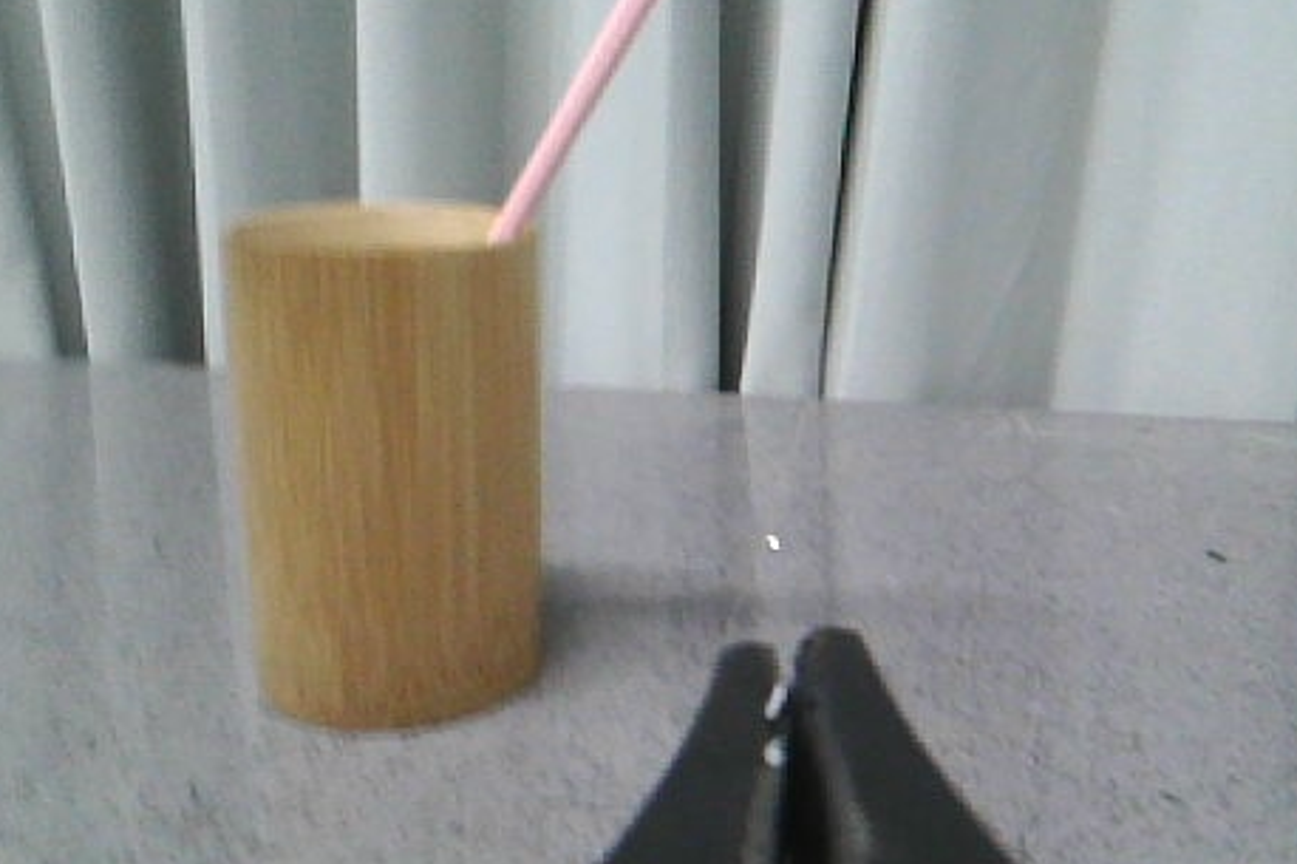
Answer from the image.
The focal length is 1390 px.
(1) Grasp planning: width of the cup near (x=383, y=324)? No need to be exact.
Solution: 3 in
